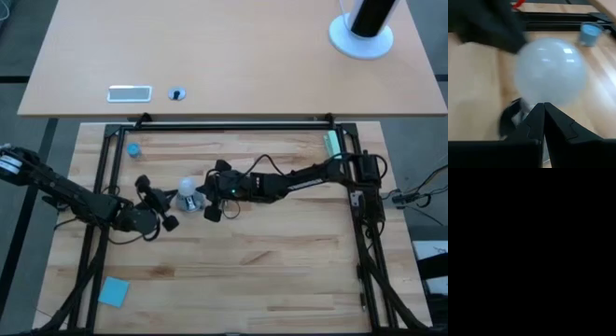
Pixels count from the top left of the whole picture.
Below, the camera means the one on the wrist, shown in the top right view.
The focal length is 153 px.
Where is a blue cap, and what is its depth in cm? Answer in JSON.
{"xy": [589, 32], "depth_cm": 36.7}
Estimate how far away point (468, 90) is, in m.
0.257
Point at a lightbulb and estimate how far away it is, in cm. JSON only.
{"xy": [551, 77], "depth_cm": 12.2}
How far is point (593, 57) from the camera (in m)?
0.360
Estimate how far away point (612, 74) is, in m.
0.328
